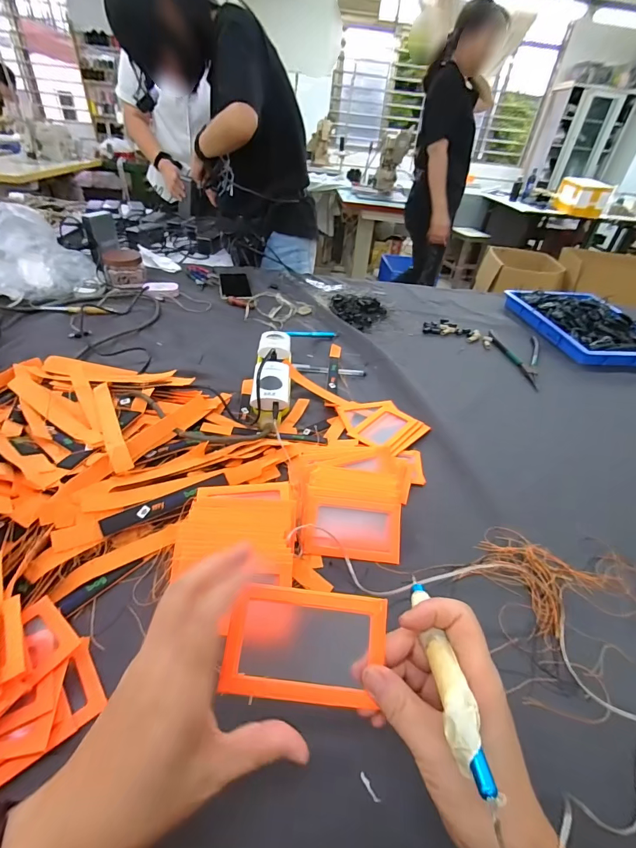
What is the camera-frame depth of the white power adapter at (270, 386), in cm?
57.2
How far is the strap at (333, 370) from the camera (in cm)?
68.7
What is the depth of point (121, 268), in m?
0.86
